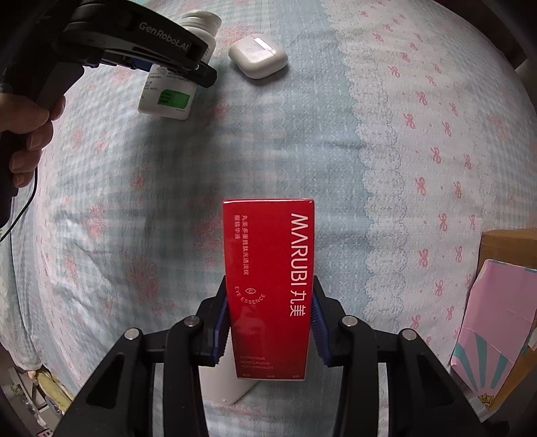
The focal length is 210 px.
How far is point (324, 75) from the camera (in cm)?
14.2
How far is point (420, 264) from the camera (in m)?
0.139
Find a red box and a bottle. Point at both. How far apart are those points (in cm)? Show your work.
Red box: at (267, 235), depth ≈ 9.0 cm
Bottle: at (168, 94), depth ≈ 12.2 cm
Gap across the image ≈ 13.4 cm
Depth gap = 12.2 − 9.0 = 3.2 cm
Total distance = √(gap across the image² + depth gap²) = √(13.4² + 3.2²) = 13.8 cm
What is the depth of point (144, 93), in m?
0.118
